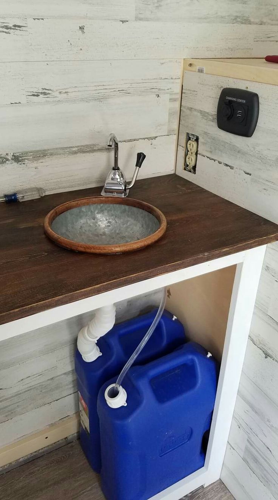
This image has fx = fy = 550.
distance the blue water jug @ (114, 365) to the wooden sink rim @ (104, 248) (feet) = 1.8
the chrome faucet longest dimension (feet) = 0.6
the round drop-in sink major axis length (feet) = 1.1
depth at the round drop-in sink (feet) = 5.1
